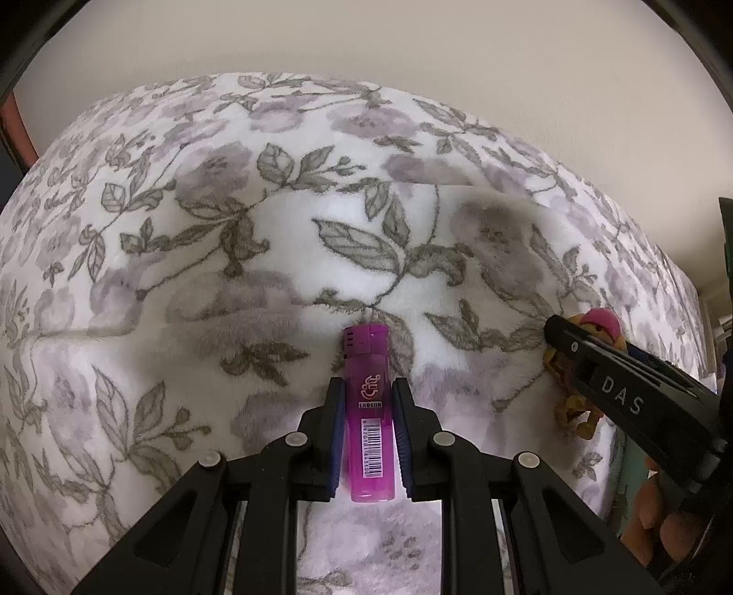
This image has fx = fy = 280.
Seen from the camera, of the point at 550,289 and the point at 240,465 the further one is the point at 550,289.
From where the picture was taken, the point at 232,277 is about 13.7 cm away.
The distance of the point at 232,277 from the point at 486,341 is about 14.2 cm.
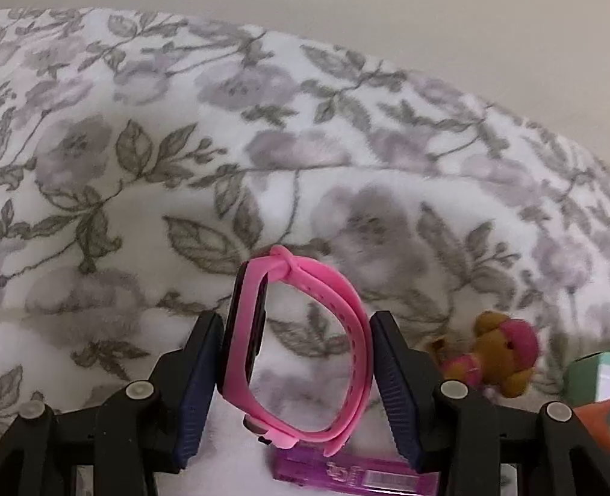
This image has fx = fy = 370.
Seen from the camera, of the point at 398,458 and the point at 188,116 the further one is the point at 188,116.
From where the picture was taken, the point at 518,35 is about 25.7 cm away.
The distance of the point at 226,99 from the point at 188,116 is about 3.2 cm.
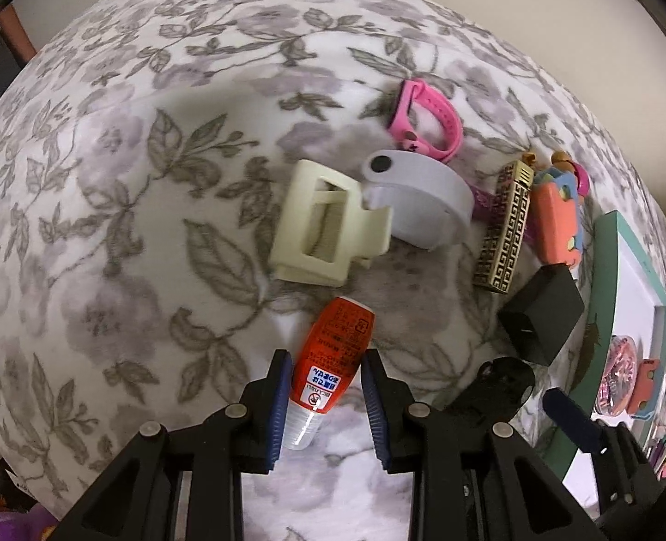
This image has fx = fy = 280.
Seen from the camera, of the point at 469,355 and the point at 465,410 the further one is the point at 469,355.
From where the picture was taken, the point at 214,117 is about 15.3 cm away.
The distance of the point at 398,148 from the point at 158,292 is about 16.4 cm.
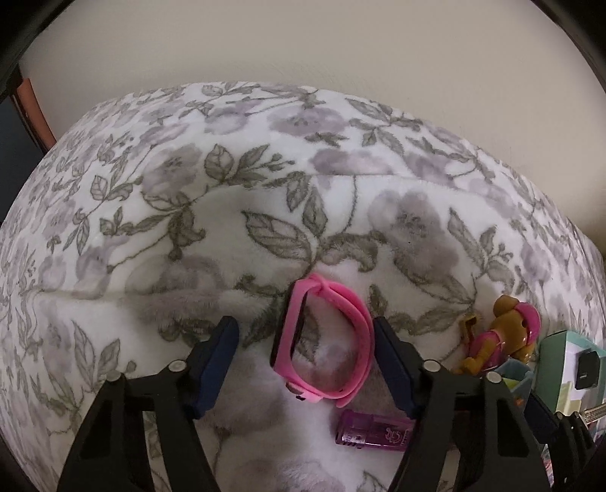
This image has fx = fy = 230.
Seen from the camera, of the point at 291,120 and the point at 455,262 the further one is the point at 291,120.
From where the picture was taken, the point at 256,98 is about 22.7 cm away.
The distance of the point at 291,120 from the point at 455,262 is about 19.6 cm.
